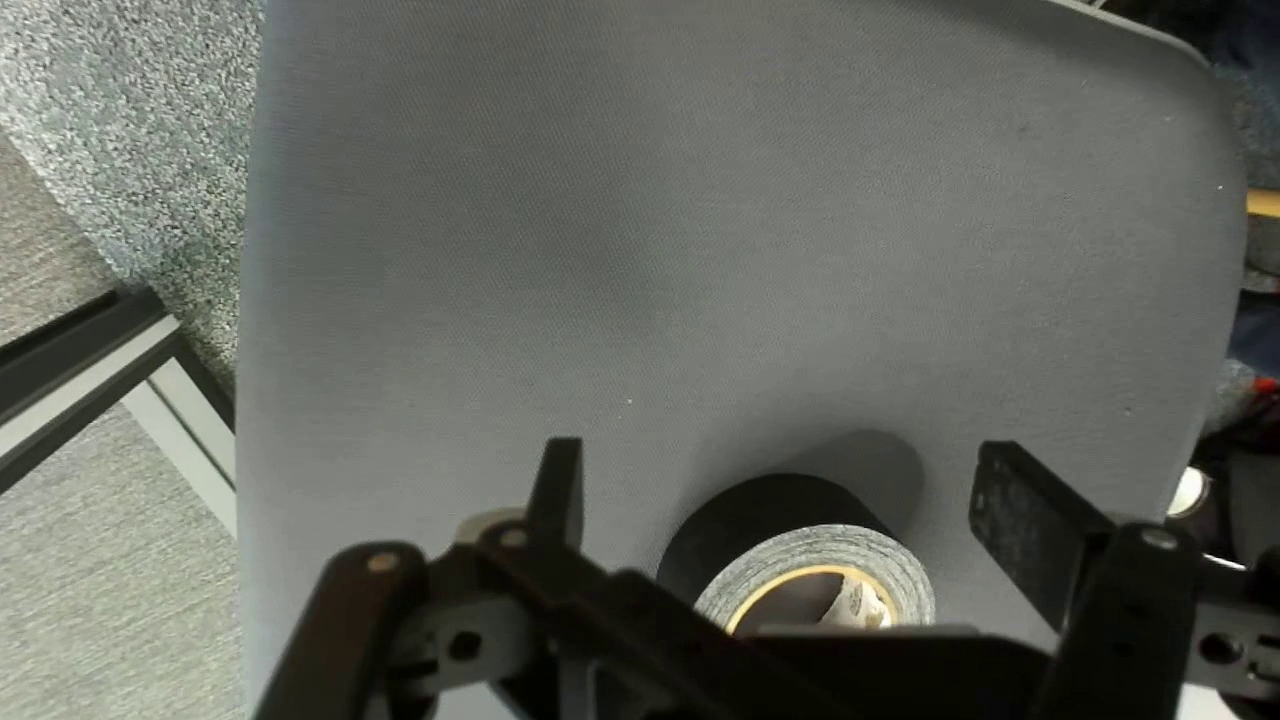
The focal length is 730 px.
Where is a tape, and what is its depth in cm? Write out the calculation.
Position in the image: (760, 521)
Opposite edges: (662, 558), (903, 547)
Span in pixels = √((903 - 662)² + (558 - 547)²) = 241 px
Physical span ≈ 10.7 cm
Depth = focal length × physical span / span in pixels = 730 × 10.7 / 241 = 32.4 cm
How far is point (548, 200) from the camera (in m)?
0.286
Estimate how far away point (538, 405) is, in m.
0.314
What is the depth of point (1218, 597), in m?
0.110
